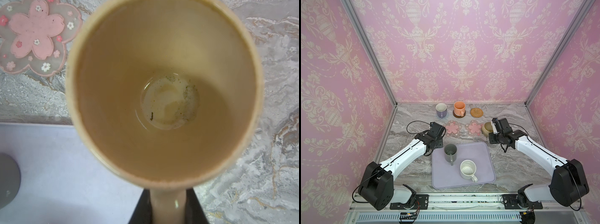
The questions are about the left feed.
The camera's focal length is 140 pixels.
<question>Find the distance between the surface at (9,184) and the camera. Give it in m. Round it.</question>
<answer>Around 0.23 m.</answer>
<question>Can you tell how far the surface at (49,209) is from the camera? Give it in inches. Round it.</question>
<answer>Around 9 in.</answer>
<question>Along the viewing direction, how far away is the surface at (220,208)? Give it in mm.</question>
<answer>Around 188 mm.</answer>
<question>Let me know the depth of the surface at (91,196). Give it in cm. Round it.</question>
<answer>Around 22 cm.</answer>
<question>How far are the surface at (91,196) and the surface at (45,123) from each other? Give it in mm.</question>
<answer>Around 128 mm.</answer>
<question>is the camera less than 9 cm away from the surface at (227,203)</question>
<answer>No.</answer>
